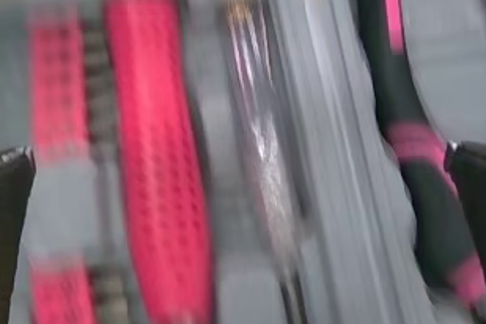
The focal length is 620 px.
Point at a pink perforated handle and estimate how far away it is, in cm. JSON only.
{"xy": [162, 176], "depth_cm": 17.9}
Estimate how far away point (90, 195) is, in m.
0.18
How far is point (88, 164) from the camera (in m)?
0.18
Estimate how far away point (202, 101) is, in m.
0.19
